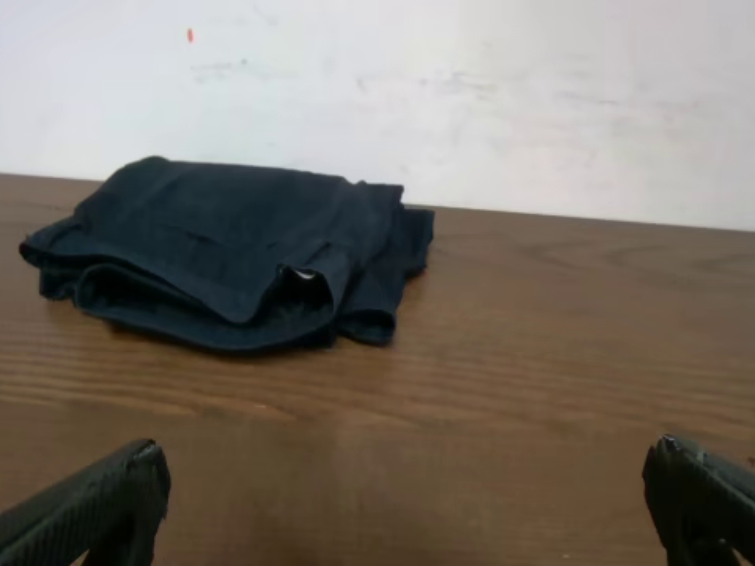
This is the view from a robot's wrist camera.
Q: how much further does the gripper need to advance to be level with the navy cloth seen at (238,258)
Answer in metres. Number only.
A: 0.310
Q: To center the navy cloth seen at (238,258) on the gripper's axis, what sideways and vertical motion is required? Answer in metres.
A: left 0.138, down 0.092
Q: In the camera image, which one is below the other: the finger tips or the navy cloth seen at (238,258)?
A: the finger tips
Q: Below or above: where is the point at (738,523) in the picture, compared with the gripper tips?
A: below
